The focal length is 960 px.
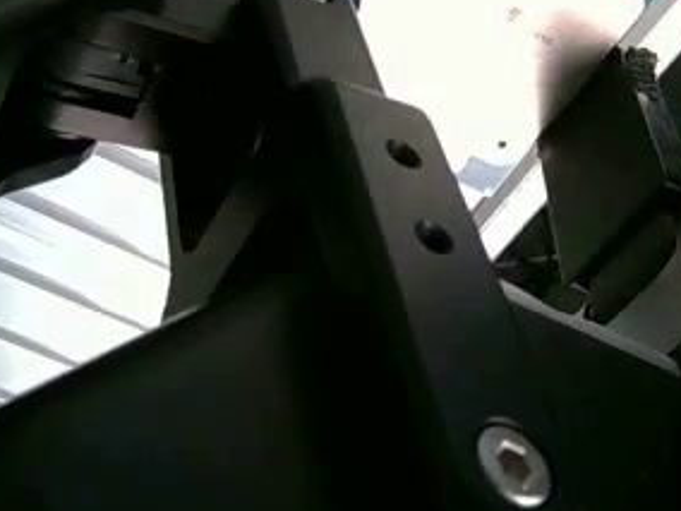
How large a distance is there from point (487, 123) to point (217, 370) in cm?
9.7

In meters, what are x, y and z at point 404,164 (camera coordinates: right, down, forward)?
(0.006, -0.009, 0.093)

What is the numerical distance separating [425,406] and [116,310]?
1.211 feet

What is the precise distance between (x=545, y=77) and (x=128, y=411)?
0.347 feet

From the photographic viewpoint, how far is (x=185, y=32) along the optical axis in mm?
106

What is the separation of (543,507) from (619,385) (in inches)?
1.19

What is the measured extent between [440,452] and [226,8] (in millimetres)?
67

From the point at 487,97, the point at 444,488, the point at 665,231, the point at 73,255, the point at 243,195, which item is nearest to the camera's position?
the point at 444,488

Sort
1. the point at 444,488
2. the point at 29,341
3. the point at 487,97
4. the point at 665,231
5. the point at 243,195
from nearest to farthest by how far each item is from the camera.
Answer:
the point at 444,488 → the point at 243,195 → the point at 665,231 → the point at 487,97 → the point at 29,341

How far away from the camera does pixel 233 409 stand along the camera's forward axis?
0.07 meters

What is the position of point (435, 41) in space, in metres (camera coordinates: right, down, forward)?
(0.015, -0.034, 0.149)

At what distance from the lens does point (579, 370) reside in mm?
92

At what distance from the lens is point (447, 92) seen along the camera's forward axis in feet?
0.51

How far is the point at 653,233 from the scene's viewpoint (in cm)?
13.4

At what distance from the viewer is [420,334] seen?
2.86 inches

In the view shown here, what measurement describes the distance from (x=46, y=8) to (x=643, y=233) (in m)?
0.09

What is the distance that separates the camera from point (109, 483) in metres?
0.06

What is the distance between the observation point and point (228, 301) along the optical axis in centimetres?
8.1

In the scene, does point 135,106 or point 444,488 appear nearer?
point 444,488

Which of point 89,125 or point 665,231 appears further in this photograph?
point 665,231

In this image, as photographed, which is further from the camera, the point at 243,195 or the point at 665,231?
the point at 665,231

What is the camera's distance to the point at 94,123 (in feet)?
0.36

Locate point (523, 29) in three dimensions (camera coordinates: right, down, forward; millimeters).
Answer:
(29, -36, 147)
